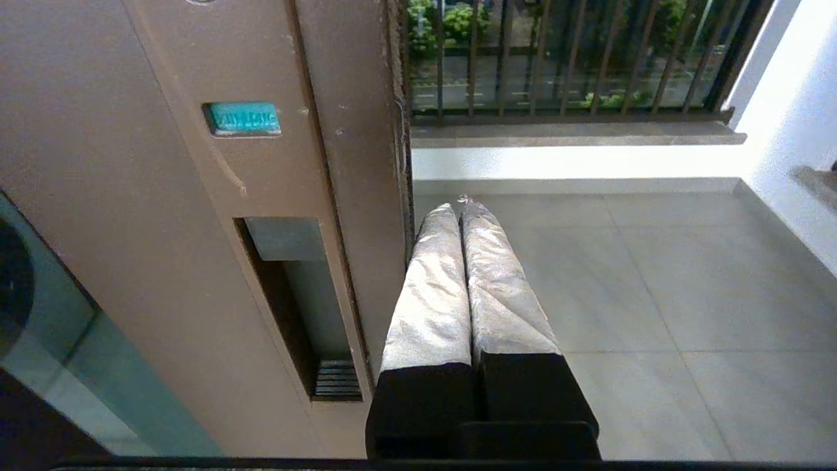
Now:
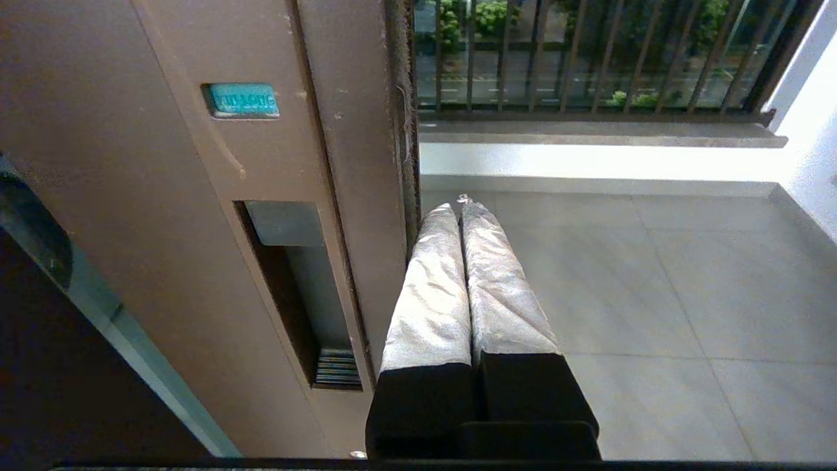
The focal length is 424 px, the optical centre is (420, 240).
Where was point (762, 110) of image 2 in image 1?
[722, 108]
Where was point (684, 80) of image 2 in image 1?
[648, 81]
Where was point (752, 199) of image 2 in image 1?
[717, 195]
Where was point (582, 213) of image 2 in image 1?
[556, 213]
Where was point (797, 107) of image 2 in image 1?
[754, 104]
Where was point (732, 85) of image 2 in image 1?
[693, 84]
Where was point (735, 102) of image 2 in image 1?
[696, 101]
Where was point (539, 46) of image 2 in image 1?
[506, 50]
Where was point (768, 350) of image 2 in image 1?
[736, 341]
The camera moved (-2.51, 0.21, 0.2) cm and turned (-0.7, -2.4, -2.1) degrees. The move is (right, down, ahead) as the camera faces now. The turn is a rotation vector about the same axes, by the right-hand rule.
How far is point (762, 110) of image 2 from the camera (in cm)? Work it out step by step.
Same point in image 1: (722, 108)
Lens distortion: small
Without the rotation = (722, 108) rotated by (0.7, 2.4, 2.1) degrees = (756, 110)
Shift in x = 756 - 762 = -6 px, too small to triangulate
Depth ≈ 168.3 cm
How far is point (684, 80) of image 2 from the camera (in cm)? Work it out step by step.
Same point in image 1: (648, 81)
Lens distortion: small
Without the rotation = (648, 81) rotated by (0.7, 2.4, 2.1) degrees = (679, 80)
Shift in x = 679 - 684 = -5 px, too small to triangulate
Depth ≈ 169.6 cm
